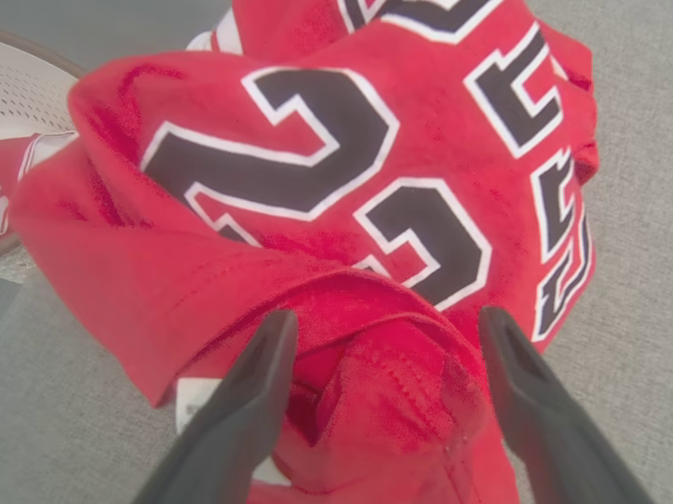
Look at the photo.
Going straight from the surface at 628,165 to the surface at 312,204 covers 6.5 inches.
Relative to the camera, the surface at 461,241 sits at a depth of 5.1 inches.
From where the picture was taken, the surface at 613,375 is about 6.4 inches away.
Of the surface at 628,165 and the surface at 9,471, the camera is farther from the surface at 628,165.
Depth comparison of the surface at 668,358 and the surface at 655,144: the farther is the surface at 655,144.
